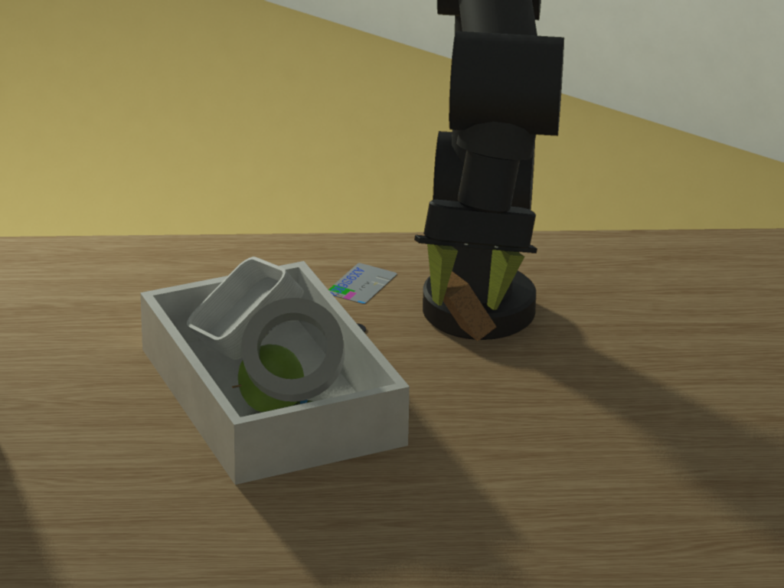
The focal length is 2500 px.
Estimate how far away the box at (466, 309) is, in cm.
261.7
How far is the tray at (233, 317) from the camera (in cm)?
279.8
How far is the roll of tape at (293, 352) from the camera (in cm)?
279.1
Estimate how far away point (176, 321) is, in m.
2.866
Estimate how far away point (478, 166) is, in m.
2.543
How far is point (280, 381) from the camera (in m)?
2.682
